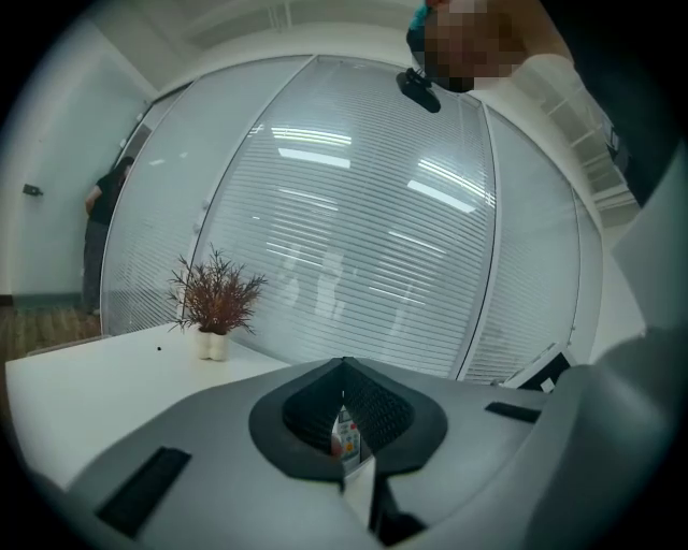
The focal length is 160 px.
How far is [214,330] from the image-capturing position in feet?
1.085

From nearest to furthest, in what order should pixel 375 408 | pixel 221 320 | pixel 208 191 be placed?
pixel 375 408, pixel 221 320, pixel 208 191

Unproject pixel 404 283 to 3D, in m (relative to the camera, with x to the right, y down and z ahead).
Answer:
(0.193, 0.024, 0.501)

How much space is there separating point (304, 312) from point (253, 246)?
276 millimetres

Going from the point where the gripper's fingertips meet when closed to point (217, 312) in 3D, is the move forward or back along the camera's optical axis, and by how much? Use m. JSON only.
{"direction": "forward", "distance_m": 0.221}

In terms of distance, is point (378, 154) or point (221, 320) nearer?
point (221, 320)

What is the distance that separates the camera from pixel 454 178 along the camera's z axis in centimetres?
51.5

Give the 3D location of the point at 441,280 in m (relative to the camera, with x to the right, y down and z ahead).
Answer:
(0.329, 0.018, 0.504)

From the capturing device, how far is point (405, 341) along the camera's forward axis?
0.496 m

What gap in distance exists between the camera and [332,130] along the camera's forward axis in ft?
1.672

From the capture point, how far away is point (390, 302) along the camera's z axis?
0.498 meters

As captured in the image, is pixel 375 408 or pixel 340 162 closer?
pixel 375 408

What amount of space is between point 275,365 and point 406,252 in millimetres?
549

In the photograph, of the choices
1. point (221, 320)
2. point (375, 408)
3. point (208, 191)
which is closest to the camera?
point (375, 408)

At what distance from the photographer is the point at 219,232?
490 millimetres

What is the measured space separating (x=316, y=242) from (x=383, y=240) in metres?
0.211

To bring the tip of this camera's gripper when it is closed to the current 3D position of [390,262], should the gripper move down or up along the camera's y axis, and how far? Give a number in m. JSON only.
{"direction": "up", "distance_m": 0.094}

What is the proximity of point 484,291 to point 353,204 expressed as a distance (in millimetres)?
568

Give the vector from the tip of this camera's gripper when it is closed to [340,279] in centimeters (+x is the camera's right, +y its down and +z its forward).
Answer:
(-2.0, -4.0, 38.6)

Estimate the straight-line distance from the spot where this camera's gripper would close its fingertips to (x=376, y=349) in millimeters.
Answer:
436

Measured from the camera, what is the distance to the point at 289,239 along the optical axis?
1.625 ft

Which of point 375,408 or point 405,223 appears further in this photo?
point 405,223

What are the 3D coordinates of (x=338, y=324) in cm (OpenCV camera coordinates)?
(-1.9, 15.4, 49.1)

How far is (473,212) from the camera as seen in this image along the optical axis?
1.683 feet

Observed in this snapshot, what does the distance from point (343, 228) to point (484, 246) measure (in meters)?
0.545

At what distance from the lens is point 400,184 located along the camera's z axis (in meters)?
0.509

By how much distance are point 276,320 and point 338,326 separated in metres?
0.196
